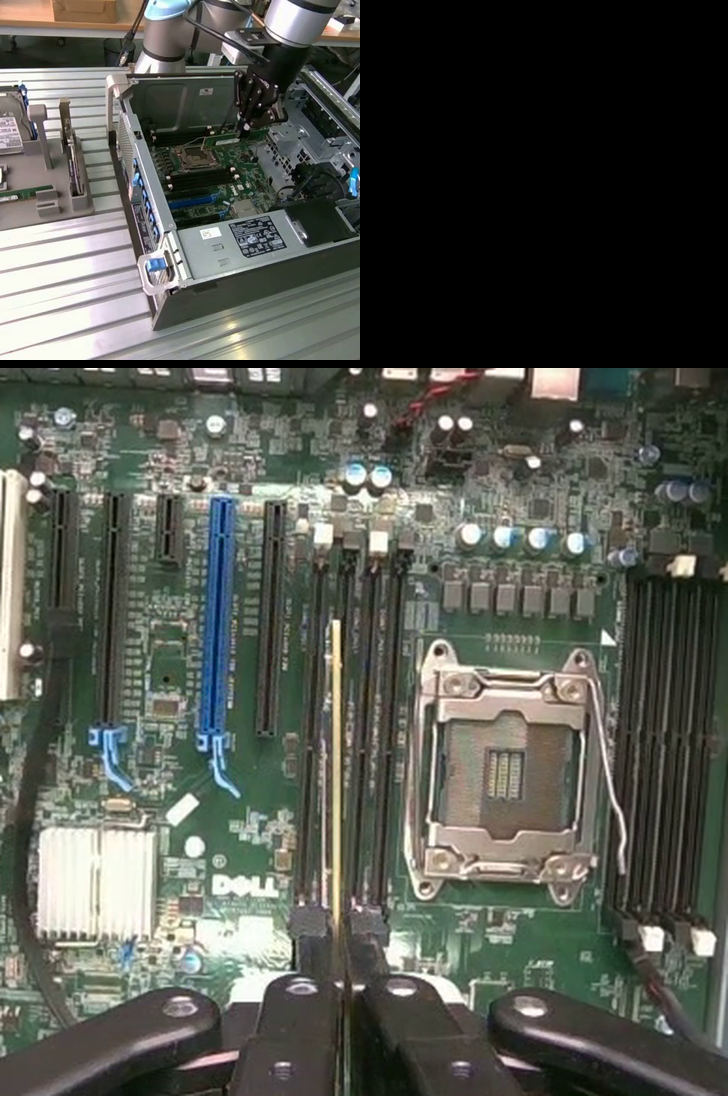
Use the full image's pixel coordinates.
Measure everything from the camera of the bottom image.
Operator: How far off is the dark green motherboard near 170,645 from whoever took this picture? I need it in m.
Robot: 0.291 m
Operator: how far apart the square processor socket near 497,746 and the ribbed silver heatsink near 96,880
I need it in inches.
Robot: 6.5 in
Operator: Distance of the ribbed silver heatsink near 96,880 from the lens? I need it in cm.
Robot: 28.9 cm
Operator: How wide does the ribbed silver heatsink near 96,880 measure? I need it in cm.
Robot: 4.6 cm
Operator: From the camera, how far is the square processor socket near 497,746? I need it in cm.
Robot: 29.2 cm
